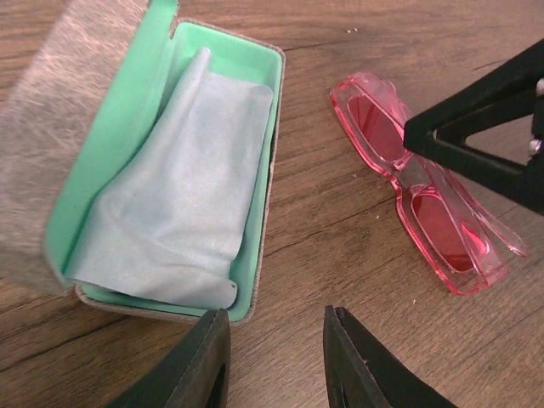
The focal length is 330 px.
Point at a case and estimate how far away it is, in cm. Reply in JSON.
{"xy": [110, 144], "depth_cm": 12.4}
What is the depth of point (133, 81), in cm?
14.2
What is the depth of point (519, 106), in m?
0.150
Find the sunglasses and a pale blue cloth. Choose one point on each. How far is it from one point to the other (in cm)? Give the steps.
Sunglasses: at (425, 212), depth ≈ 19.2 cm
Pale blue cloth: at (179, 186), depth ≈ 15.4 cm
Difference across the image ≈ 13.1 cm
Depth difference = 19.2 - 15.4 = 3.8 cm
Distance = √(difference across the image² + depth difference²) = √(13.1² + 3.8²) = 13.6 cm
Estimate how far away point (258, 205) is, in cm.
15.4
